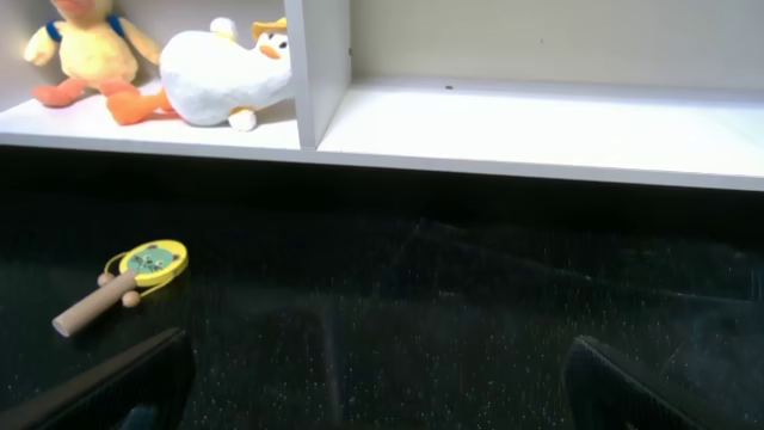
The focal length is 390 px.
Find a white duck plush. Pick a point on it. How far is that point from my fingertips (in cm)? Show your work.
Where the fingertips would meet: pixel (381, 339), depth ≈ 9.9 cm
White duck plush: pixel (223, 81), depth ≈ 30.8 cm
Forward = object depth − fingertip depth = 30.8 − 9.9 = 20.9 cm
Right of the fingertips ≈ -12.4 cm
Down from the fingertips ≈ -13.9 cm
Straight-line distance = √(forward² + right² + down²) = √(20.9² + (-12.4)² + (-13.9)²) = 28.0 cm
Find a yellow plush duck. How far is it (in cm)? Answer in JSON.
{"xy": [91, 36], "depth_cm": 37.4}
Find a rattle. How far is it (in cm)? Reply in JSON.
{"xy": [155, 262], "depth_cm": 31.8}
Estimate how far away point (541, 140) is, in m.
0.327
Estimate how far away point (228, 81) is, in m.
0.308
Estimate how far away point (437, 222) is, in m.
0.382
